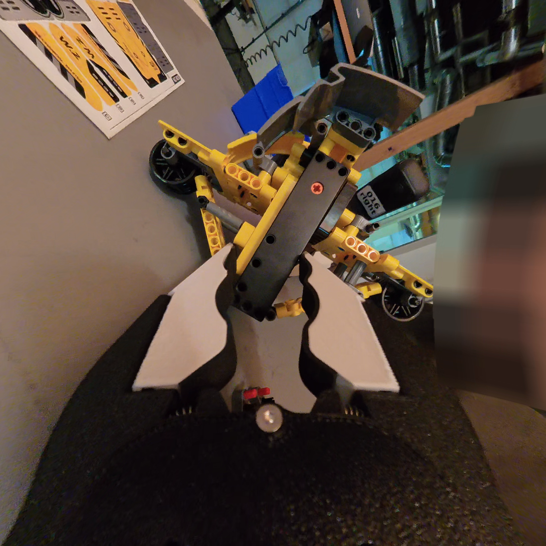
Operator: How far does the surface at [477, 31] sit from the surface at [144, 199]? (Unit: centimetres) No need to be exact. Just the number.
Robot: 468
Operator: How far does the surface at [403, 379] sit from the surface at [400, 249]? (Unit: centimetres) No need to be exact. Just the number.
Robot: 347
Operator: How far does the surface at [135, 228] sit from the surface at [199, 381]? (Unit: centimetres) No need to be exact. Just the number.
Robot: 10
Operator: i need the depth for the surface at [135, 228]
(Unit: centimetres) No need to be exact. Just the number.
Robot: 13
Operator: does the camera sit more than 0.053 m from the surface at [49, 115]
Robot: yep
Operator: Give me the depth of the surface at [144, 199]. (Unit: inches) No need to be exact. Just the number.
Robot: 6
